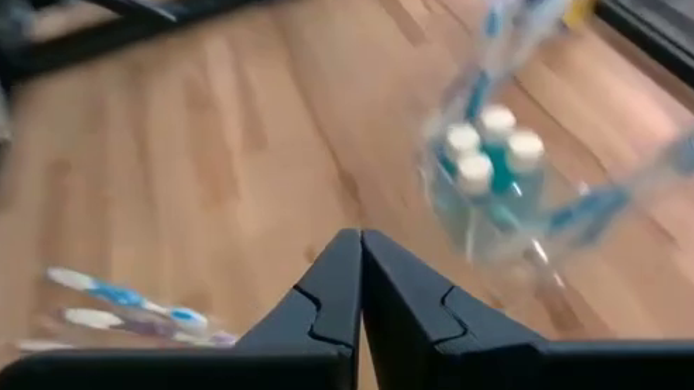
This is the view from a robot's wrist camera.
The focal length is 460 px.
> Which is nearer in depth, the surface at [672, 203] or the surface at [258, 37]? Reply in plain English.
That's the surface at [672, 203].
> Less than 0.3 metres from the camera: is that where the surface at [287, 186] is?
No
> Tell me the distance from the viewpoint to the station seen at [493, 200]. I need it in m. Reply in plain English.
I'd say 0.339 metres.
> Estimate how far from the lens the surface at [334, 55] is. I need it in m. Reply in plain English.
Estimated at 0.556 metres.
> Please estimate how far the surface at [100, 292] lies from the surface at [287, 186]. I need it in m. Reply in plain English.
I'd say 0.194 metres.
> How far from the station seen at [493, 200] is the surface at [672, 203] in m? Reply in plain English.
Around 0.168 metres, point to point.
